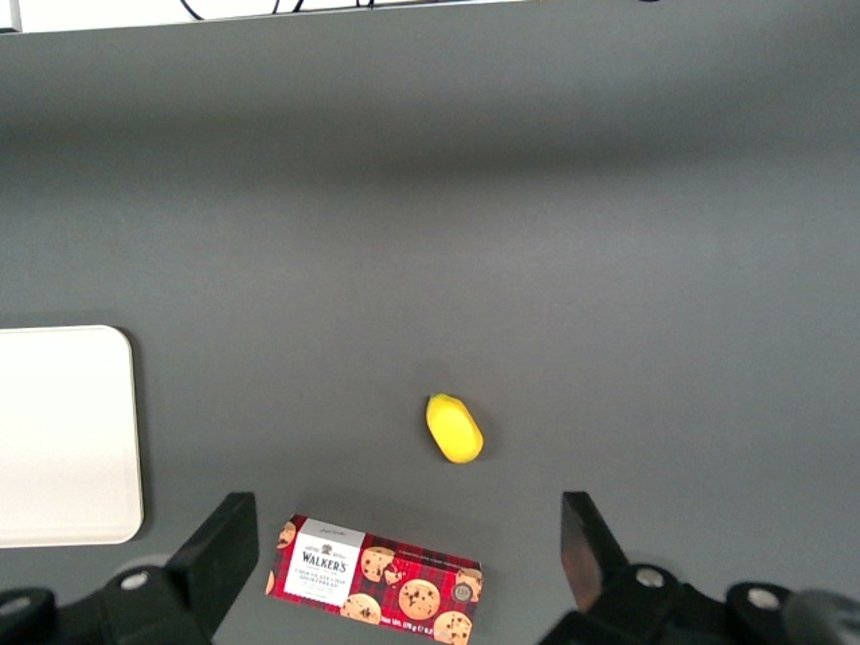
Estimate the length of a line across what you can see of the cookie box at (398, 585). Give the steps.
Actual size ≈ 21.1 cm
Endpoints: (277, 554), (475, 606)
Size in the image = √((475 − 277)² + (606 − 554)²) = 205 px
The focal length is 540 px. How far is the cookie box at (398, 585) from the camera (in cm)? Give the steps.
Distance from the camera = focal length × actual size / size in the image = 540 × 21.1 / 205 = 55.6 cm
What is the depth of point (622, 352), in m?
0.59
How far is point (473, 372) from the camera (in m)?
0.60
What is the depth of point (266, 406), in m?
0.61
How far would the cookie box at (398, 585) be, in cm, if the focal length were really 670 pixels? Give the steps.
Distance from the camera = focal length × actual size / size in the image = 670 × 21.1 / 205 = 69.0 cm
